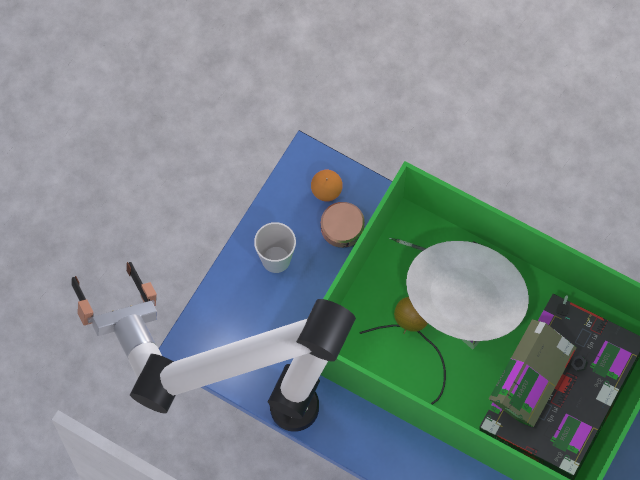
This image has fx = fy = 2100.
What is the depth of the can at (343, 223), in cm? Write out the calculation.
Physical size ≈ 8.9 cm
Opposite edges: (343, 202), (343, 247)
Apparent size = 247 − 202 = 45 px
Distance = focal length × physical size ÷ apparent size = 2100 × 8.9 ÷ 45 = 415.3 cm
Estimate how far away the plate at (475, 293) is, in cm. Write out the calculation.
Physical size ≈ 23.2 cm
Opposite edges: (408, 271), (526, 310)
Apparent size = √((526 − 408)² + (310 − 271)²) = 124 px
Distance = focal length × physical size ÷ apparent size = 2100 × 23.2 ÷ 124 = 392.9 cm
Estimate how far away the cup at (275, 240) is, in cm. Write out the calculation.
Physical size ≈ 8.9 cm
Opposite edges: (266, 268), (281, 223)
Apparent size = √((281 − 266)² + (268 − 223)²) = 47 px
Distance = focal length × physical size ÷ apparent size = 2100 × 8.9 ÷ 47 = 397.7 cm
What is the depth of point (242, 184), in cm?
496.5
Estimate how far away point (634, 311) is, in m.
3.99
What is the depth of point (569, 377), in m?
3.92
